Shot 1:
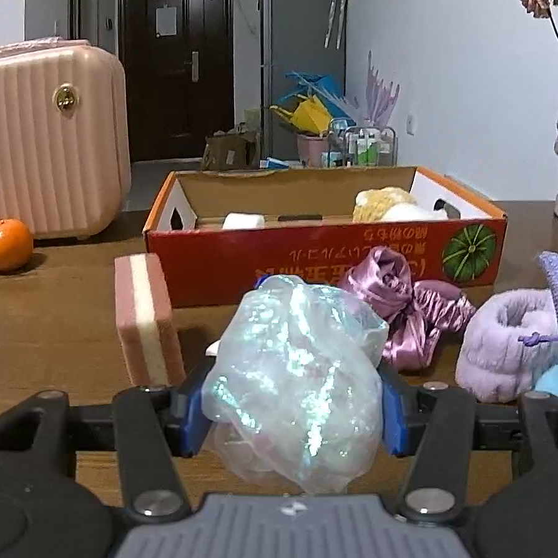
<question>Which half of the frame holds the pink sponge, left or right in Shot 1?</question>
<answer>left</answer>
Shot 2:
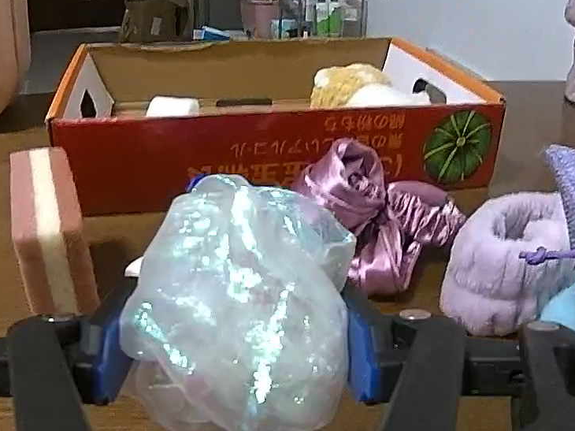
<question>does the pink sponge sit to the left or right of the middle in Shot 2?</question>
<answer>left</answer>
